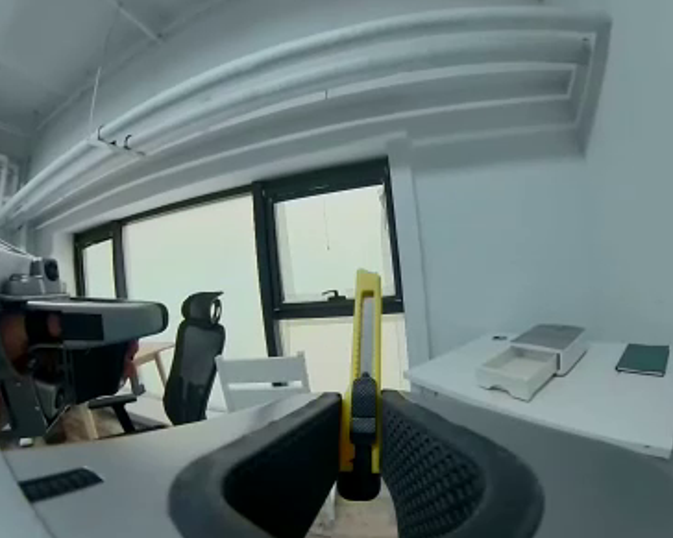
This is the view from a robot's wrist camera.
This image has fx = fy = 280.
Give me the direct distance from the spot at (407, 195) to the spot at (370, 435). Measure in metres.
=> around 1.314 metres
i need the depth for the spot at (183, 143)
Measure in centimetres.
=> around 159.7 centimetres
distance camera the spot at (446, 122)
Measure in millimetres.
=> around 1253 millimetres
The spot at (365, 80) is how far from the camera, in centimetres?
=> around 110.3 centimetres
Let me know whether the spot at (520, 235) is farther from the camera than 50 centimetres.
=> yep
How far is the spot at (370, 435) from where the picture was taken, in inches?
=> around 4.1 inches
